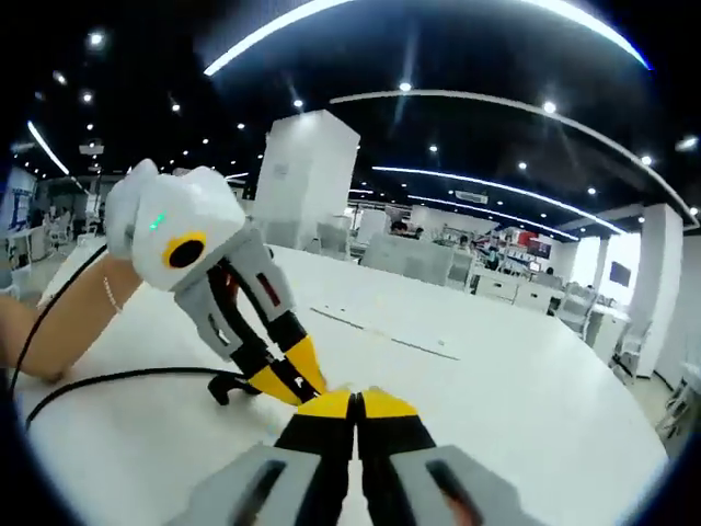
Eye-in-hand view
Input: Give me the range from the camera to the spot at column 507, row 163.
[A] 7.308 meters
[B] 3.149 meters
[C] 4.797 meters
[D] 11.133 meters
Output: B
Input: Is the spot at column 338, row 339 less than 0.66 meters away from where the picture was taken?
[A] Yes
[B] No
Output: A
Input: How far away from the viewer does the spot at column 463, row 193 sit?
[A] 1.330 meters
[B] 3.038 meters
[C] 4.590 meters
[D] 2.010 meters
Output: C
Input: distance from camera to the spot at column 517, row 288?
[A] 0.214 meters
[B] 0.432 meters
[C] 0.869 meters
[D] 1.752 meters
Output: D
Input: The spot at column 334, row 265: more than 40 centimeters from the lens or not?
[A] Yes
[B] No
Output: A
